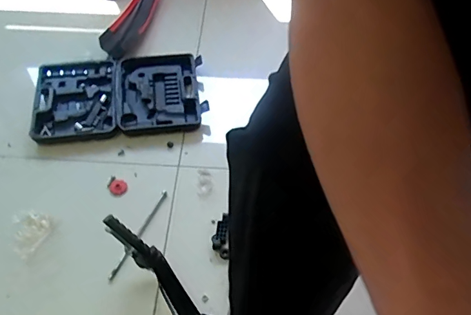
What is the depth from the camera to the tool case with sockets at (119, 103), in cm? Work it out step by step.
Edge pixels: (31, 118), (208, 102)
Physical span across the line of sight ≈ 41.6 cm
Span in the image = √((208 − 31)² + (118 − 102)²) = 178 px
Focal length ≈ 420 px
Distance = focal length × physical span ÷ span in the image = 420 × 41.6 ÷ 178 = 98.2 cm
